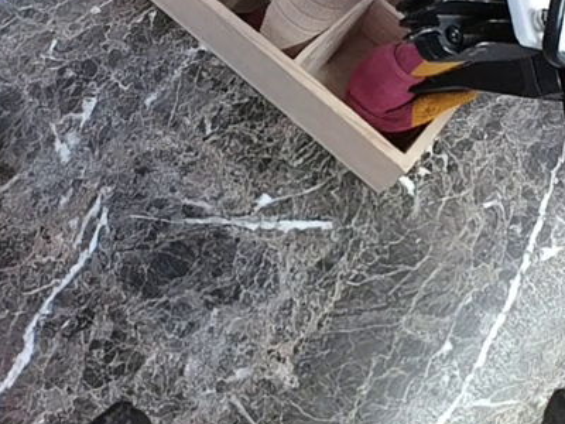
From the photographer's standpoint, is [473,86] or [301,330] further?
[301,330]

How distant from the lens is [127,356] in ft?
0.854

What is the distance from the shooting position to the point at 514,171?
29.6cm

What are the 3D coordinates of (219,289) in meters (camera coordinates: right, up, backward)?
(-0.036, -0.043, -0.271)

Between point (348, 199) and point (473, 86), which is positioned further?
point (348, 199)

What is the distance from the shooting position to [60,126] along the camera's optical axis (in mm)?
279

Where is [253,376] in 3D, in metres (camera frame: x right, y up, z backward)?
(-0.018, -0.093, -0.264)

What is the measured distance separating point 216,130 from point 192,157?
0.071 ft

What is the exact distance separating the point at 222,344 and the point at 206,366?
1.6cm

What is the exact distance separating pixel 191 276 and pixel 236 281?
0.026 meters

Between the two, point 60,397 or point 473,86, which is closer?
point 473,86

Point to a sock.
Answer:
[383,88]

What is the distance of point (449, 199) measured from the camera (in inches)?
11.39

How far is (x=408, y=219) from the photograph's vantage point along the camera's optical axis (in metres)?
0.285

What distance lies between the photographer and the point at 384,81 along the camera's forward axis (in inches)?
9.25

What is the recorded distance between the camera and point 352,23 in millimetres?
263

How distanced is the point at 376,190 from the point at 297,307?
0.271 ft

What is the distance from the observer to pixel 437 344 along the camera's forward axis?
0.898 ft
